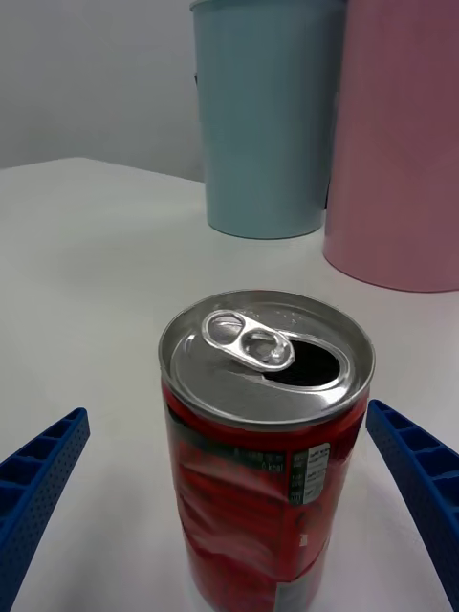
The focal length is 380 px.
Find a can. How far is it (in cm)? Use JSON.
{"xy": [264, 449], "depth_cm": 7.6}
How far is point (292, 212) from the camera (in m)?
0.414
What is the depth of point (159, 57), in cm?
152.9
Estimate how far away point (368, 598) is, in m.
0.133
